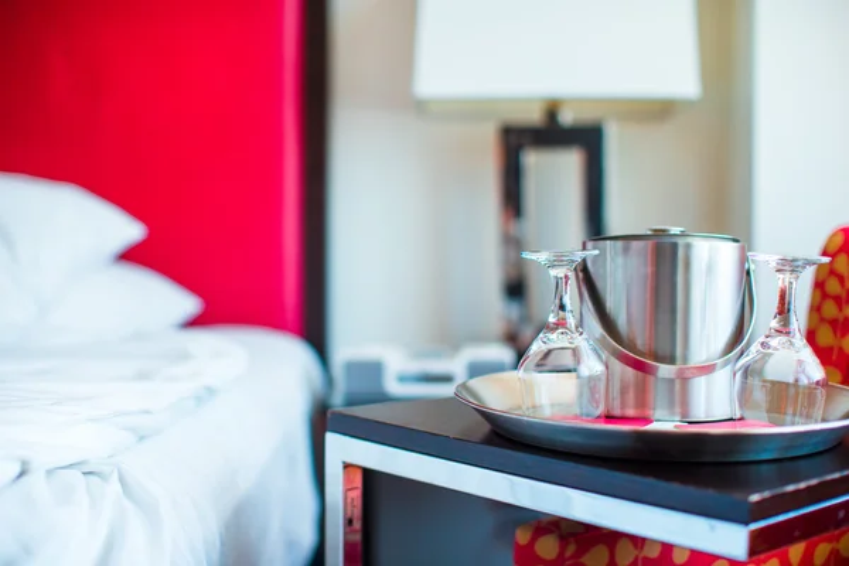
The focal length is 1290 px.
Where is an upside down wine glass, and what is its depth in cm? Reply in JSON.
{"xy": [781, 360], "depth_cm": 132.3}
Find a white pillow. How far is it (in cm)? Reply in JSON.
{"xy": [115, 307], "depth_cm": 223.5}
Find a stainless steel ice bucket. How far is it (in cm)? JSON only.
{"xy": [668, 320], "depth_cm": 127.7}
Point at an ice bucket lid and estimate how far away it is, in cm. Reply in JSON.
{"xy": [667, 237], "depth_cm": 128.9}
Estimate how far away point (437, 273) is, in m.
2.969
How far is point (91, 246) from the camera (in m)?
2.237
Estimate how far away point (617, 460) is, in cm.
118.4
